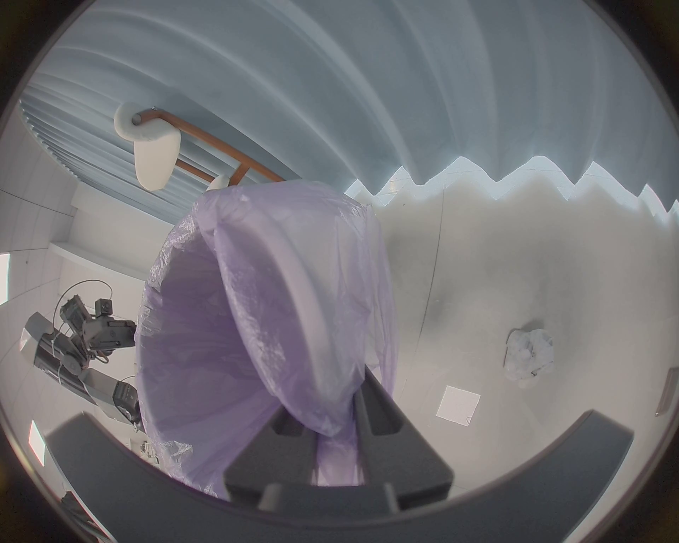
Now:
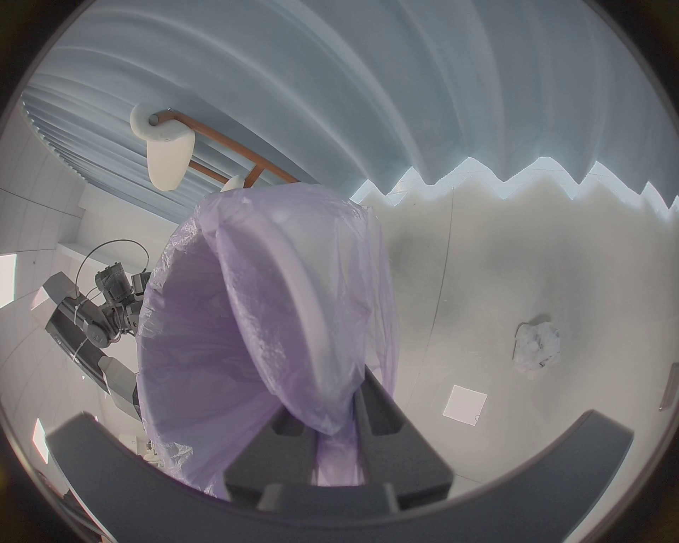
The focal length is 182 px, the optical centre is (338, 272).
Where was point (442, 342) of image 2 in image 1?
[431, 346]
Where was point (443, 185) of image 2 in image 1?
[433, 185]
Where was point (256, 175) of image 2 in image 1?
[242, 174]
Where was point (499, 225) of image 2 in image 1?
[490, 226]
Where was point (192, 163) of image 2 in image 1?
[179, 162]
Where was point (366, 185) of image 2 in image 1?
[356, 185]
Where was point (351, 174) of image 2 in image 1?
[340, 173]
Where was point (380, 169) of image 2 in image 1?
[369, 168]
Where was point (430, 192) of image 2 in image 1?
[419, 192]
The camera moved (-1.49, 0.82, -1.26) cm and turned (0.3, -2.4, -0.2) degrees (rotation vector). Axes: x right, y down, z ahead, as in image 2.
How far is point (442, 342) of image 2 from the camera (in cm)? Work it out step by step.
Same point in image 1: (431, 346)
Lens distortion: too large to triangulate
Estimated depth ≈ 38.1 cm
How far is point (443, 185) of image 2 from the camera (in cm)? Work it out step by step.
Same point in image 1: (433, 185)
Lens distortion: too large to triangulate
Estimated depth ≈ 48.0 cm
